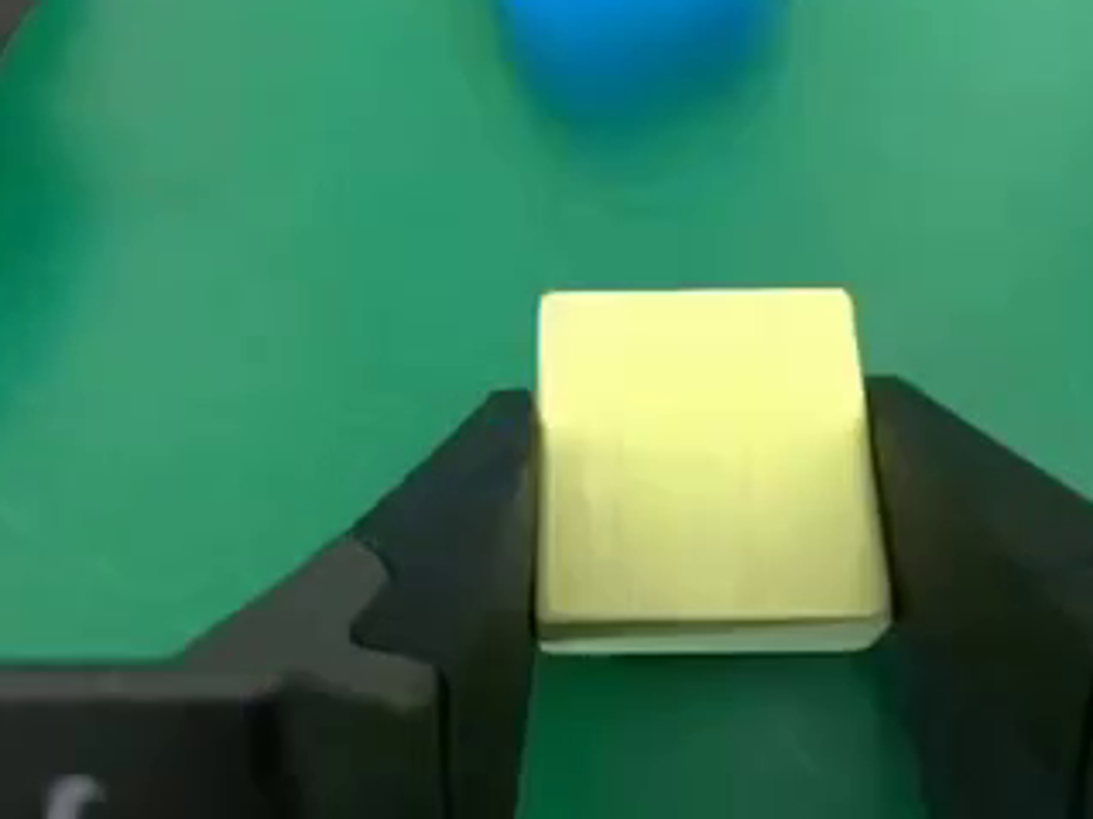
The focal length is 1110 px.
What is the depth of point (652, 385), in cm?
10.0
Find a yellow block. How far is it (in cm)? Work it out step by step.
Pixel: (707, 464)
Opposite edges: (714, 289), (714, 652)
Size in the image = 652 - 289 = 363 px
Physical size ~ 3.2 cm
Depth = focal length * physical size / size in the image = 1110 * 3.2 / 363 = 9.8 cm
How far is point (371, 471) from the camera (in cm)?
11.2
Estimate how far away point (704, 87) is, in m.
0.129
